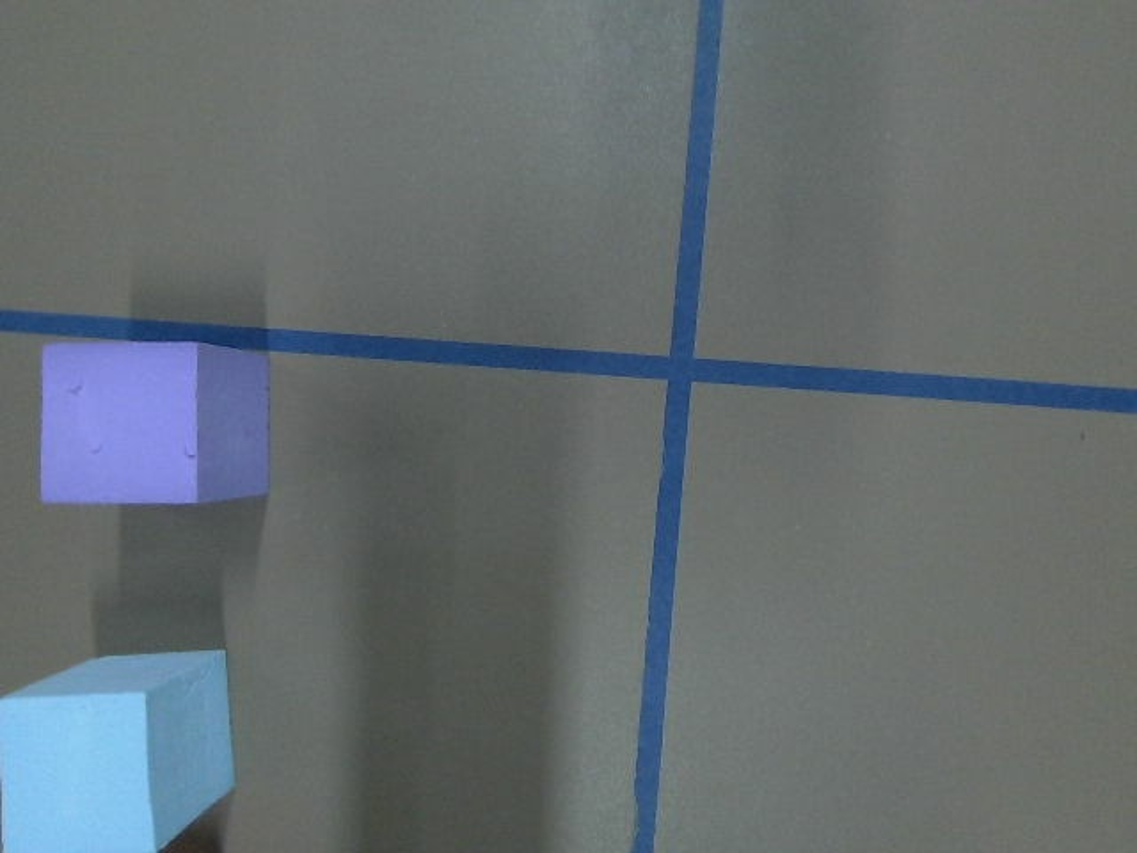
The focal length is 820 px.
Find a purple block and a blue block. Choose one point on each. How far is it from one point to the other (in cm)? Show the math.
Purple block: at (153, 423), depth ≈ 30.4 cm
Blue block: at (116, 749), depth ≈ 29.9 cm
Gap across the image ≈ 12.0 cm
Depth gap = 30.4 − 29.9 = 0.5 cm
Total distance = √(gap across the image² + depth gap²) = √(12.0² + 0.5²) = 12.0 cm
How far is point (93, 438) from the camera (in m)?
0.305
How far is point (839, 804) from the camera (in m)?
0.346
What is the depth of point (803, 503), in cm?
34.8
